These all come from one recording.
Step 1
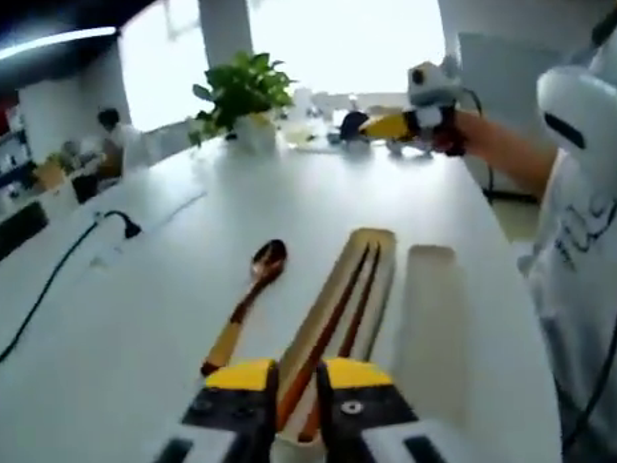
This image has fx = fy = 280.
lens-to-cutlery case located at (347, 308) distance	24.0 cm
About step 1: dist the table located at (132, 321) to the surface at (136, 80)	414.3 cm
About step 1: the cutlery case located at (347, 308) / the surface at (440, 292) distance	9.2 cm
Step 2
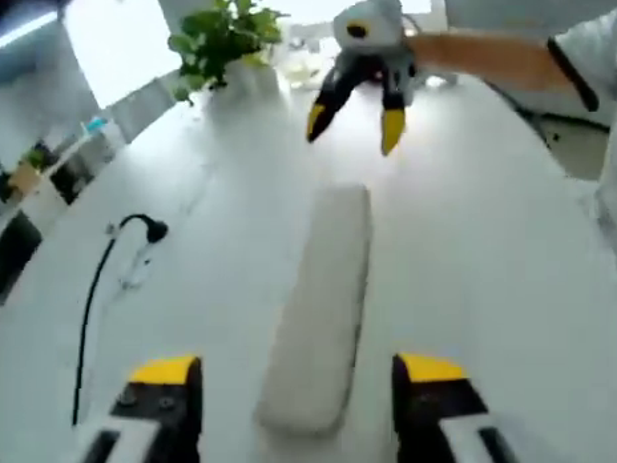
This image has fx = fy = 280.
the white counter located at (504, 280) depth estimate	20.3 cm
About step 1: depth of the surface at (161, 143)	269.9 cm
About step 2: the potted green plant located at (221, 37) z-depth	66.8 cm
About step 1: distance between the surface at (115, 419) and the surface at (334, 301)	22.1 cm
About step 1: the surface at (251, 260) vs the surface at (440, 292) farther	The surface at (251, 260)
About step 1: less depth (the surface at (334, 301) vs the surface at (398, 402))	The surface at (398, 402)
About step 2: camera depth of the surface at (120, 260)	35.9 cm
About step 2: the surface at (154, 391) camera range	7.1 cm
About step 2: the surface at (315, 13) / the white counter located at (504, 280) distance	242.2 cm
